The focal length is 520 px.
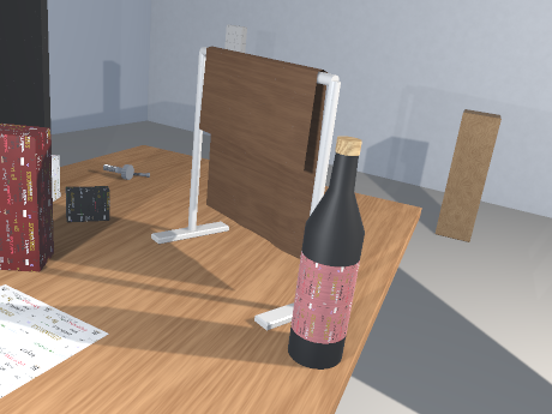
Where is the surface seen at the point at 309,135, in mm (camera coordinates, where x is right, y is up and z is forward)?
(49, 107, 760)

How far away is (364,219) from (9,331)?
0.81 metres

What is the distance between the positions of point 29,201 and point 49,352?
0.25 metres

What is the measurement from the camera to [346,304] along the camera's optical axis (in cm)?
65.6

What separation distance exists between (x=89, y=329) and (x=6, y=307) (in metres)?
0.13

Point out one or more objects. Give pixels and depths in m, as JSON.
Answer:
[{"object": "box", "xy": [18, 196], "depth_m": 0.794}, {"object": "bottle", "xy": [329, 267], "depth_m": 0.628}]

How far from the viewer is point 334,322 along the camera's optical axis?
65.6 cm

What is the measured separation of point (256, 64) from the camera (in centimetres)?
79.9

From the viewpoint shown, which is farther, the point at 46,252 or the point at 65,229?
the point at 65,229

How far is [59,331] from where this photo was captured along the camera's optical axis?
0.70 m

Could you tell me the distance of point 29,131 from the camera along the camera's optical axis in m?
0.79

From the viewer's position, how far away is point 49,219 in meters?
0.86

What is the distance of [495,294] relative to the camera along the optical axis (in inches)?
98.32

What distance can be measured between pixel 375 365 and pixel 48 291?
1351 mm

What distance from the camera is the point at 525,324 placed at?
2251mm

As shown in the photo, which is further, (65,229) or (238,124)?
(65,229)

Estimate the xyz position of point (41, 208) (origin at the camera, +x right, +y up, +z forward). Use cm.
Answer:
(-36.4, -0.2, 81.9)
